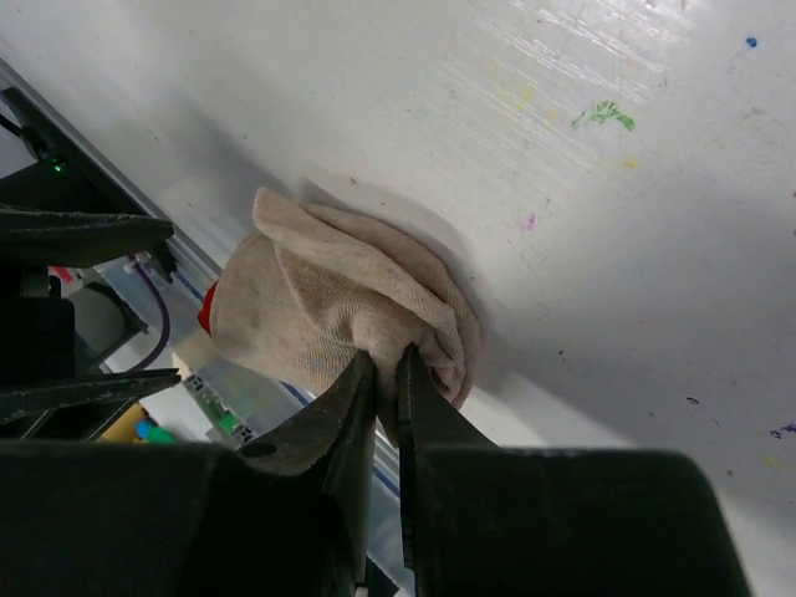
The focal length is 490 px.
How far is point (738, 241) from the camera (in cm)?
7.6
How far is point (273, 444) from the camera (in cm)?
7.5
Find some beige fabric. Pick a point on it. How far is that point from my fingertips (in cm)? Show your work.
Where the fingertips would meet: at (390, 356), depth ~ 14.9 cm
Beige fabric: at (321, 286), depth ~ 14.6 cm
Forward = object depth - fingertip depth = 14.6 - 14.9 = -0.3 cm
Right of the fingertips ~ -2.1 cm
Down from the fingertips ~ -2.1 cm
Distance = sqrt(forward**2 + right**2 + down**2) = sqrt((-0.3)**2 + (-2.1)**2 + (-2.1)**2) = 3.0 cm
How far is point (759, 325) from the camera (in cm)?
8.2
